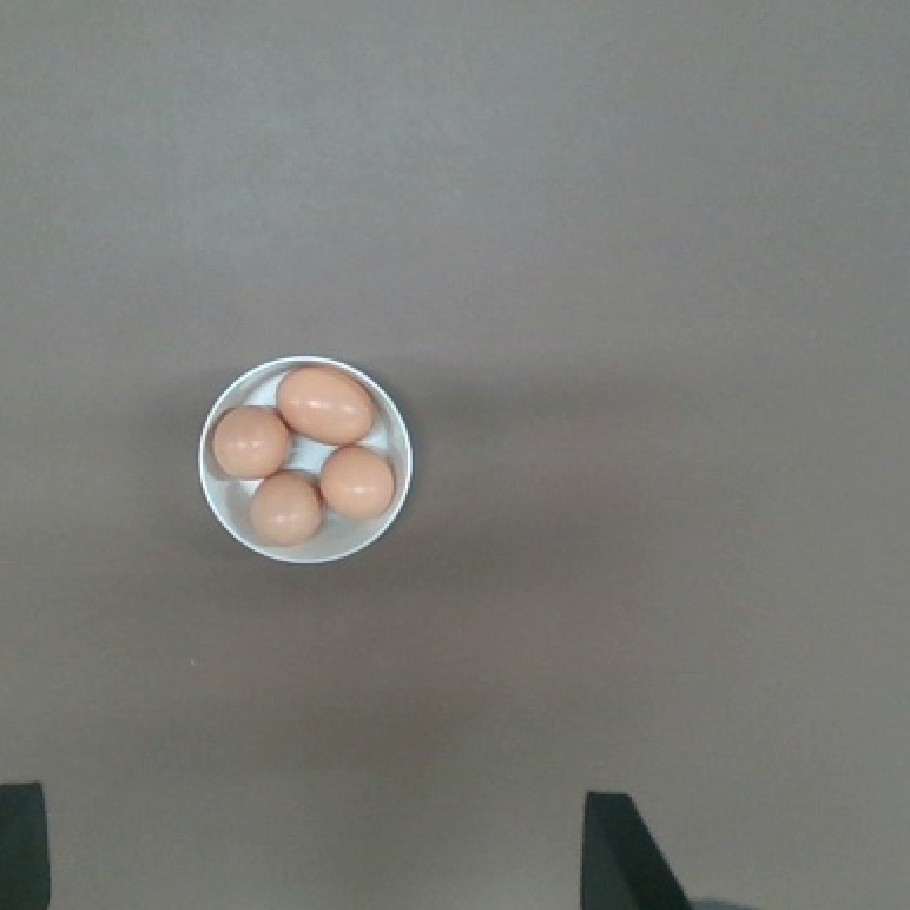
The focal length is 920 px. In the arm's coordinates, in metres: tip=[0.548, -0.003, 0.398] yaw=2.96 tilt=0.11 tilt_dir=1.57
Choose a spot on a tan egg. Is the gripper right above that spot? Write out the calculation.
Tan egg: pixel (326, 406)
Where the gripper would land: (344, 443)
Error right in the picture ~ -0.009 m
Error up in the picture ~ 0.024 m
Picture right, in the arm's axes = (cos(yaw), sin(yaw)) = (cos(2.96), sin(2.96)) = (-0.984, 0.181)
Picture up, in the arm's axes = (-sin(yaw), cos(yaw)) = (-0.181, -0.984)
Move = error right * picture right + error up * picture up = -0.009 * (-0.984, 0.181) + 0.024 * (-0.181, -0.984) = (0.005, -0.025) m
New position = tip + move = (0.548, -0.003) + (0.005, -0.025) = (0.553, -0.028) m
Length of the move = sqrt(0.005**2 + (-0.025)**2) = 0.025 m
Lined up (within 0.02 m)? 0.025 >= 0.02, so no
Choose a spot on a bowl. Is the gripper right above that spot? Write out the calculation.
Bowl: pixel (343, 536)
Where the gripper would land: (344, 443)
Error right in the picture ~ -0.002 m
Error up in the picture ~ -0.053 m
Picture right, in the arm's axes = (cos(yaw), sin(yaw)) = (cos(2.96), sin(2.96)) = (-0.984, 0.181)
Picture up, in the arm's axes = (-sin(yaw), cos(yaw)) = (-0.181, -0.984)
Move = error right * picture right + error up * picture up = -0.002 * (-0.984, 0.181) + (-0.053) * (-0.181, -0.984) = (0.012, 0.052) m
New position = tip + move = (0.548, -0.003) + (0.012, 0.052) = (0.560, 0.049) m
Length of the move = sqrt(0.012**2 + 0.052**2) = 0.053 m
Lined up (within 0.02 m)? 0.053 >= 0.02, so no
